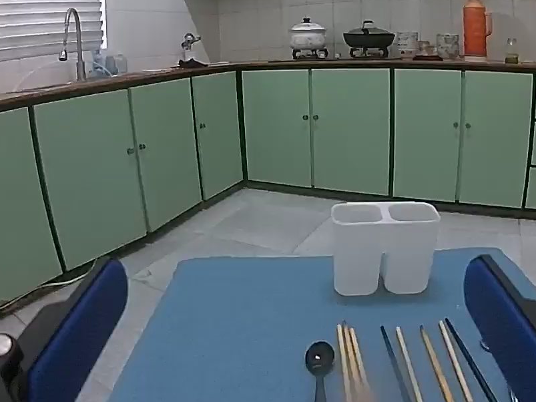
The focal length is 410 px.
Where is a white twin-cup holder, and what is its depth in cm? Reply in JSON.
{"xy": [388, 240], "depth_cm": 54.0}
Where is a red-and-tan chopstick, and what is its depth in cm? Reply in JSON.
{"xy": [403, 349], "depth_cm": 44.4}
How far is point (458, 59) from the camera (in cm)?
191.3
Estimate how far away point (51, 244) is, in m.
1.351
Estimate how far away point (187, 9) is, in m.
2.706
